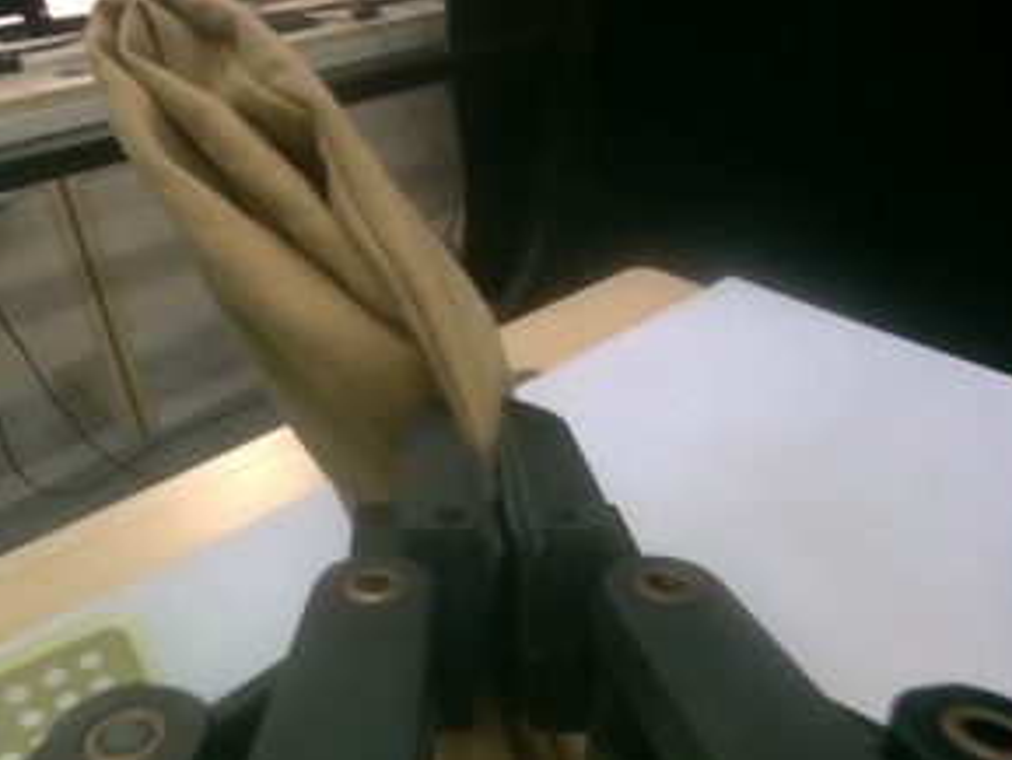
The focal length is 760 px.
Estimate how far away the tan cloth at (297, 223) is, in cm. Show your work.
True size ≈ 3.2 cm
Edge pixels: (206, 280), (382, 171)
Size in pixels = √((382 - 206)² + (280 - 171)²) = 207 px
Distance = focal length · true size / size in pixels = 760 · 3.2 / 207 = 11.7 cm
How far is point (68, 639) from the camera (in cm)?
31.5
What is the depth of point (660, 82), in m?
1.25
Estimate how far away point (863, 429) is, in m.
0.52
